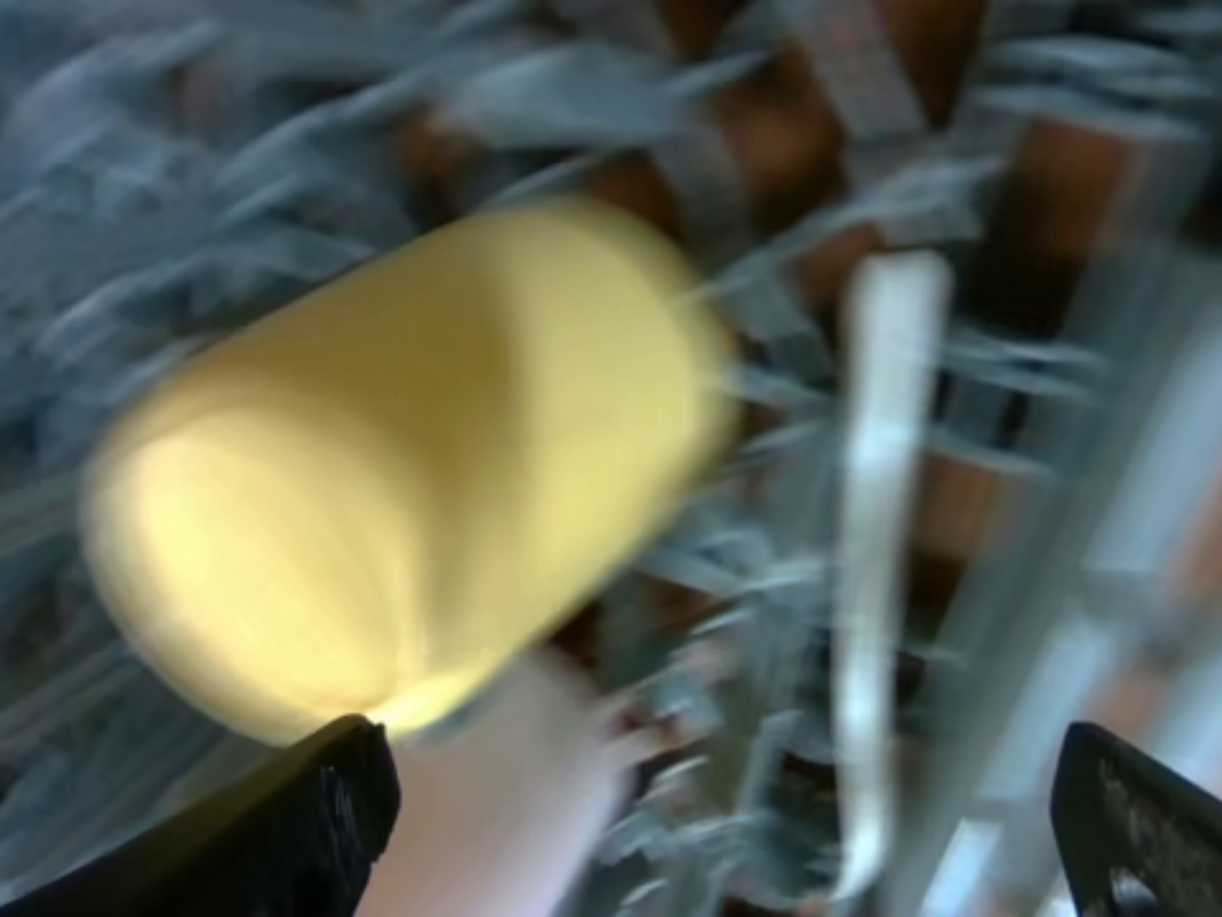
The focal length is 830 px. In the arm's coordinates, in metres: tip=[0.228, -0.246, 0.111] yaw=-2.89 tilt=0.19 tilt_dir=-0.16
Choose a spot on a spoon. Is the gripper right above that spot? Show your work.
Spoon: pixel (889, 510)
Spot straight below the gripper: (796, 446)
Error right in the picture ≈ 0.023 m
Error up in the picture ≈ -0.015 m
Picture right, in the arm's axes = (cos(yaw), sin(yaw)) = (cos(-2.89), sin(-2.89)) = (-0.969, -0.249)
Picture up, in the arm's axes = (-sin(yaw), cos(yaw)) = (0.249, -0.969)
Move = error right * picture right + error up * picture up = 0.023 * (-0.969, -0.249) + (-0.015) * (0.249, -0.969) = (-0.026, 0.009) m
Goal = tip + move = (0.228, -0.246) + (-0.026, 0.009) = (0.202, -0.237) m
Length of the move = sqrt((-0.026)^2 + 0.009^2) = 0.028 m
Lined up (within 0.02 m)? 0.028 >= 0.02, so no
